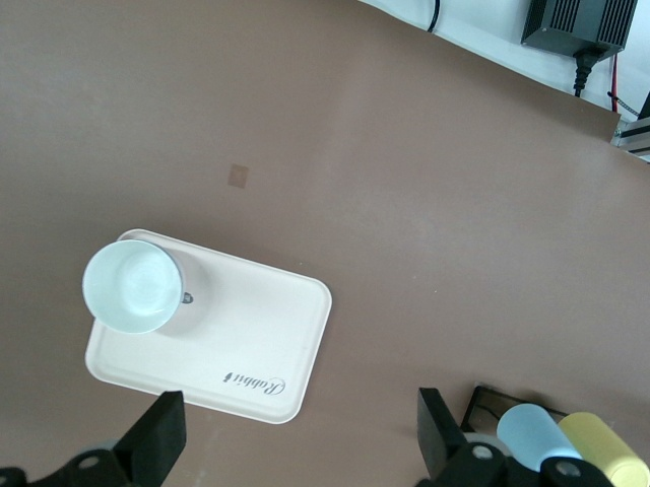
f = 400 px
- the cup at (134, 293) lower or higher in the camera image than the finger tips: Higher.
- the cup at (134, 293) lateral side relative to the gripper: Left.
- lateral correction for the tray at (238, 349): Left.
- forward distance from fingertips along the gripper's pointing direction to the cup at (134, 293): 356mm.
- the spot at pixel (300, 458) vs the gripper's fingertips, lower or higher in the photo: Lower.
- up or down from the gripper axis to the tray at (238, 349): Down.
